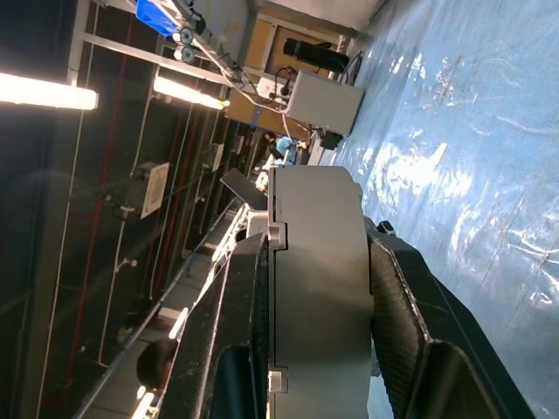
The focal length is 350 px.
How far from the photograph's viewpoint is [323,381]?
0.277ft

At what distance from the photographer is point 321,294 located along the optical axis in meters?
0.082

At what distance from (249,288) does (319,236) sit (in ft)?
0.085

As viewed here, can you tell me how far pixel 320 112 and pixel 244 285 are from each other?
0.942m

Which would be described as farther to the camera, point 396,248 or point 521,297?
point 521,297

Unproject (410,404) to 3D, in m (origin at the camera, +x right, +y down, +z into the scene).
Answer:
(0.026, 0.037, 0.064)

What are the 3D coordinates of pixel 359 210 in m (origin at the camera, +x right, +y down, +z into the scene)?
(0.022, 0.000, 0.091)

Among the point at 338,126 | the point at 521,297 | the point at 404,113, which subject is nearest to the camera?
the point at 521,297

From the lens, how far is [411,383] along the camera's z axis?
6.3cm

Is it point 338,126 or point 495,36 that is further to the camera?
point 338,126

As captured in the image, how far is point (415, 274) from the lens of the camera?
69 millimetres

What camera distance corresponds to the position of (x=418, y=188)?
1.200 feet

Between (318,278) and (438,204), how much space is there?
0.890 feet

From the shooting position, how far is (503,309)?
19.6 centimetres

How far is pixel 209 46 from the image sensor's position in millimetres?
939

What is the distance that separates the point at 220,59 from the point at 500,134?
95.2 cm

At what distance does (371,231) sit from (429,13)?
59.5 cm

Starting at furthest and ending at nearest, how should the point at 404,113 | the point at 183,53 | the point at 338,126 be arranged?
the point at 338,126 → the point at 183,53 → the point at 404,113

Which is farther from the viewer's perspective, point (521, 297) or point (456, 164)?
point (456, 164)

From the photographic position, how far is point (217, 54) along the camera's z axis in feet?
3.321

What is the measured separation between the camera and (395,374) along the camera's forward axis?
0.068 m

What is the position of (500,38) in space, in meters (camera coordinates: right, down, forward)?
(0.203, -0.154, 0.304)

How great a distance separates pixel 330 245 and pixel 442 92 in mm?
380
